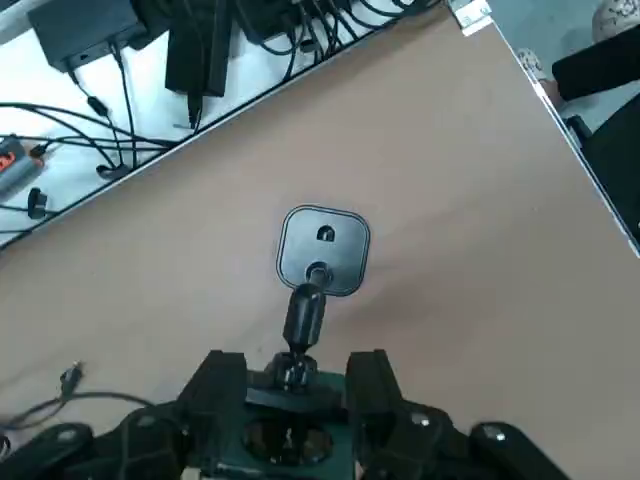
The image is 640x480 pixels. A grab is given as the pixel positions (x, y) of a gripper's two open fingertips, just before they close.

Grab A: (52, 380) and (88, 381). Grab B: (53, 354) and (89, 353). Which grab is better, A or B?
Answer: A

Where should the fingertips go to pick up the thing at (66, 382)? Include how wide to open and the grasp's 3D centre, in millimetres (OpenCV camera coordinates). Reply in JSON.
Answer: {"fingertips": [[55, 370], [87, 383]], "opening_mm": 51, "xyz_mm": [-366, 194, 557]}

